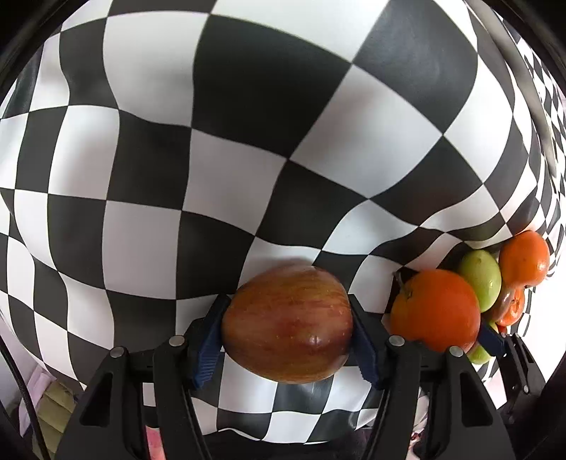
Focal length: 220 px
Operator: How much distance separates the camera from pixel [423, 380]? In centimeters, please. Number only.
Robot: 5.4
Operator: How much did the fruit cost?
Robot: Can't tell from the photo.
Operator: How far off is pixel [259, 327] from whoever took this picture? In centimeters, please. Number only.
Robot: 7.6
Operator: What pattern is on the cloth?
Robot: The cloth has a black and white checkered pattern.
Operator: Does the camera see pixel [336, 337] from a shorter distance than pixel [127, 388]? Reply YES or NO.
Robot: NO.
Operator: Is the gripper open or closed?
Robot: Closed around a round, reddish fruit.
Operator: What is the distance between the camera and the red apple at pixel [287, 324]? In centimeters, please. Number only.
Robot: 7.4
